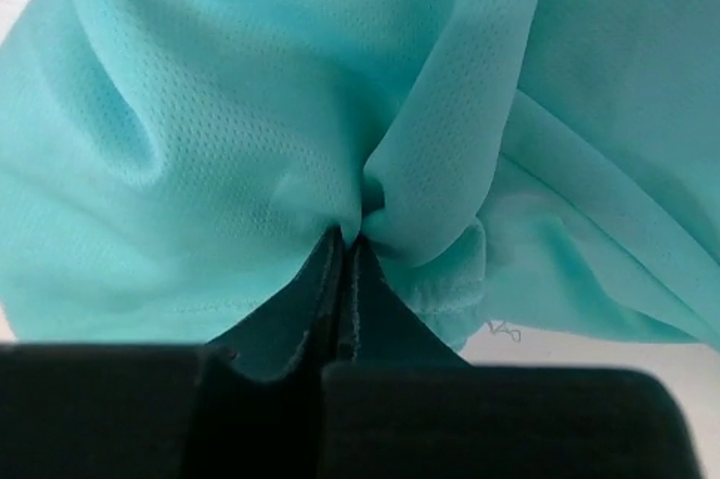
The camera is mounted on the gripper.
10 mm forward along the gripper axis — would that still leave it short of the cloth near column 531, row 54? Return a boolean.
true
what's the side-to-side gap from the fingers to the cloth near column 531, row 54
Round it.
4 cm to the right
